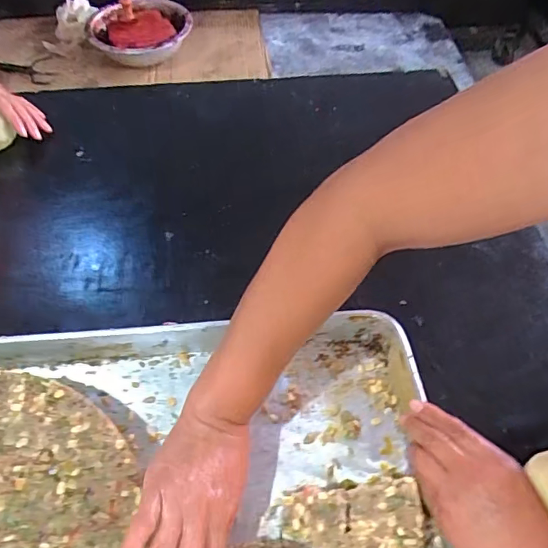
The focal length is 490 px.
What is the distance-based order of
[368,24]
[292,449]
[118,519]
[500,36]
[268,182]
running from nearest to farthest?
1. [118,519]
2. [292,449]
3. [268,182]
4. [368,24]
5. [500,36]

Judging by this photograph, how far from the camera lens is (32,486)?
39.8cm

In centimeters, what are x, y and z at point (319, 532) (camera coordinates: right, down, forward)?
(3.6, 20.3, 38.5)

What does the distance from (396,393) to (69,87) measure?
0.73 metres

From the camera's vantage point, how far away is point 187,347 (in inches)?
20.62

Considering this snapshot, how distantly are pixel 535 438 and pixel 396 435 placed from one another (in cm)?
14.5

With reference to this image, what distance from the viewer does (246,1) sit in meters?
1.01

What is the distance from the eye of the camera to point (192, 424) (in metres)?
0.40

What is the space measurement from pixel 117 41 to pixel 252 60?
0.785 feet

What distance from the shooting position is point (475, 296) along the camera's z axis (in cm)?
61.0

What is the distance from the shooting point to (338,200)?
31.9cm

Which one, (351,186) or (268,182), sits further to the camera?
(268,182)

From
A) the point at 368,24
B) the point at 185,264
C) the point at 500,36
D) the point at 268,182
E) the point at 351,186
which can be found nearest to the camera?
the point at 351,186

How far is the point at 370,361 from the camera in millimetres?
531

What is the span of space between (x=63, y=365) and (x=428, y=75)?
0.78 meters

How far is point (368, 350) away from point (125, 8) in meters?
0.75

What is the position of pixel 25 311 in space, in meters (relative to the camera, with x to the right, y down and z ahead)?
(-0.333, 0.050, 0.646)

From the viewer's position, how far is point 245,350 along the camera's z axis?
1.224ft

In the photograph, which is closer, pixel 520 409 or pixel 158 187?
pixel 520 409

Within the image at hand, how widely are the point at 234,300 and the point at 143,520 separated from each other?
0.28 metres

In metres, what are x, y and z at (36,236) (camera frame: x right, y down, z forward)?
(-0.331, -0.052, 0.674)

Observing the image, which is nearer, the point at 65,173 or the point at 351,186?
the point at 351,186

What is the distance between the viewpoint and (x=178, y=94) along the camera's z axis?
807 millimetres
